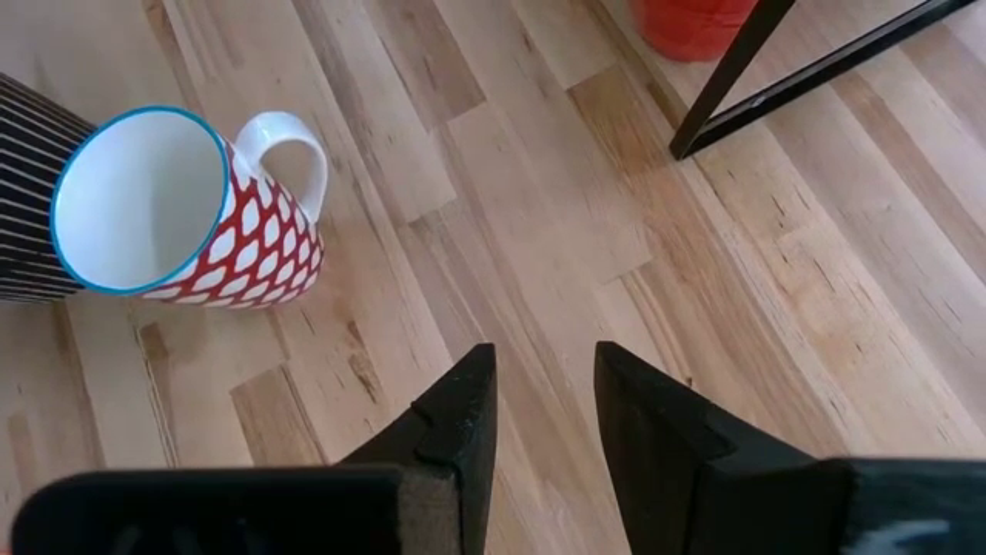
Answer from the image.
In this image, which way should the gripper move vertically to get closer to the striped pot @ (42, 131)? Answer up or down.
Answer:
Up.
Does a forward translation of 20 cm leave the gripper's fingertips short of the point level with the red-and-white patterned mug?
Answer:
No.
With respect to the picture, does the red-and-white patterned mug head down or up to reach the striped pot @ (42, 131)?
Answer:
Up.
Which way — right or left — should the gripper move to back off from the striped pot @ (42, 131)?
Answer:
Right.
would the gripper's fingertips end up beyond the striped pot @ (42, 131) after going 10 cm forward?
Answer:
No.
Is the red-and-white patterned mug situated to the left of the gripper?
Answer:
Yes.
